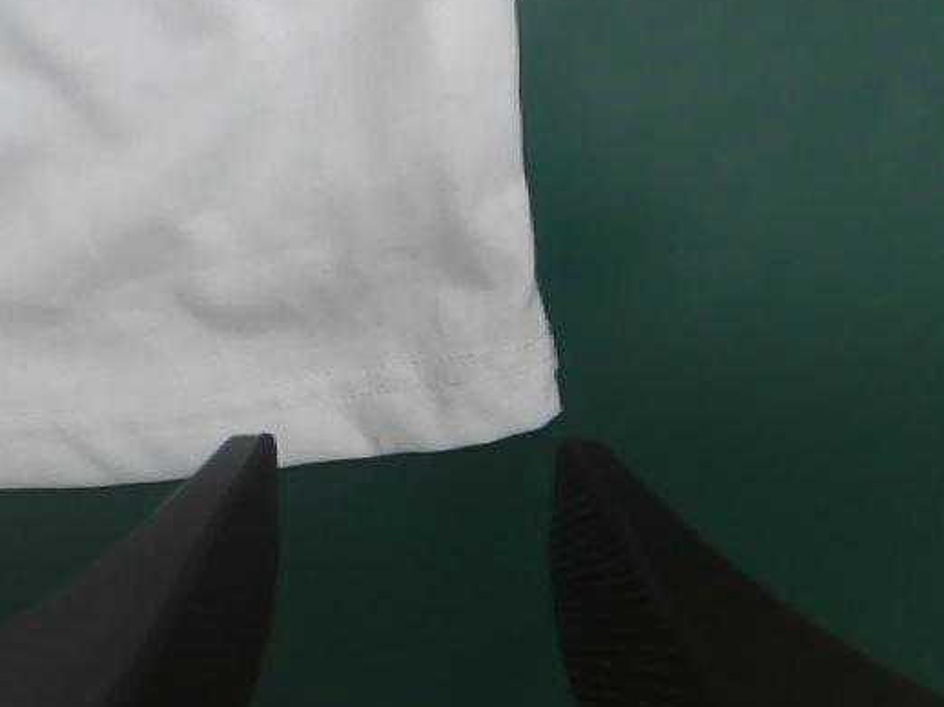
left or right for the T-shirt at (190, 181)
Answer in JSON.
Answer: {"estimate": "left"}
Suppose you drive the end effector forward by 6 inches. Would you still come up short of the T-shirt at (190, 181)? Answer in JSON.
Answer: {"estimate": false}
